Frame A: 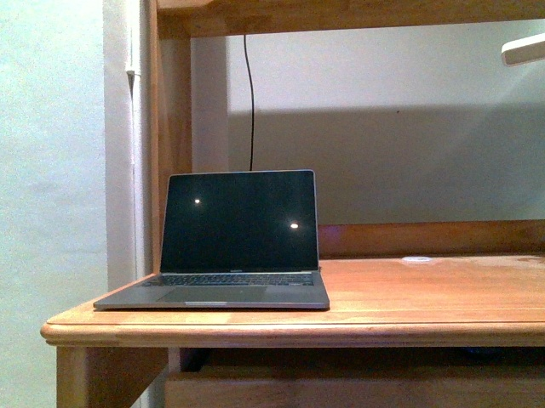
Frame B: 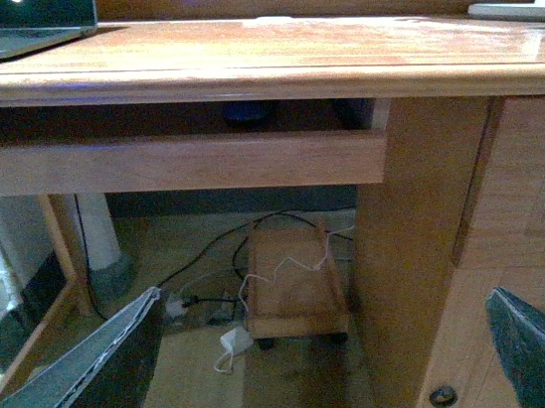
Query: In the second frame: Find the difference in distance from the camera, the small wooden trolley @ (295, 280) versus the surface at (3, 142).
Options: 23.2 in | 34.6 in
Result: 34.6 in
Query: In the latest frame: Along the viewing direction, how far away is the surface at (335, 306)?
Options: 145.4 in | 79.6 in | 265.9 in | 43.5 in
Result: 43.5 in
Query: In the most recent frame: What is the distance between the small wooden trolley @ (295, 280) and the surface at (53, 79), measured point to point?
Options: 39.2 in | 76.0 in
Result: 39.2 in
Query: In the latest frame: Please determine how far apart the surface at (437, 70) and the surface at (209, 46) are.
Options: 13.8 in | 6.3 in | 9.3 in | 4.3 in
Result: 9.3 in
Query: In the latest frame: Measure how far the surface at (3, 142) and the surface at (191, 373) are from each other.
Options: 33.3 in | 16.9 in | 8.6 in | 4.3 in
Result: 33.3 in
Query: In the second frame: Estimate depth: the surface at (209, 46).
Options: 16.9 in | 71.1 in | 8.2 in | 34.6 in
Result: 16.9 in
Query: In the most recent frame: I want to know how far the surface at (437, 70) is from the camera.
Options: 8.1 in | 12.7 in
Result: 12.7 in
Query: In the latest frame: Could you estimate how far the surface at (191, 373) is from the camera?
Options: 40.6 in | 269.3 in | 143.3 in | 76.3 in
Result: 40.6 in
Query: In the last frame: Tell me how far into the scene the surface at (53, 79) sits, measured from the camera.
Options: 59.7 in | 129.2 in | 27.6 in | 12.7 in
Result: 12.7 in
